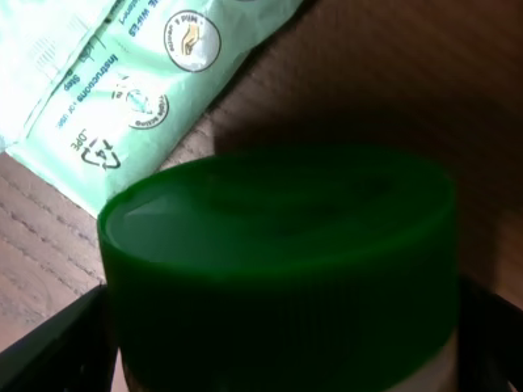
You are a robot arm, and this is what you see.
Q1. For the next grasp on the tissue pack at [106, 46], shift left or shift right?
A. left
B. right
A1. A.

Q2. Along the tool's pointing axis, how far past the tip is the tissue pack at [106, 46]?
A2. 0.022 m

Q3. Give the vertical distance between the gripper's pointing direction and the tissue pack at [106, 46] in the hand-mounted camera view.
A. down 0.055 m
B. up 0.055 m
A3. B.

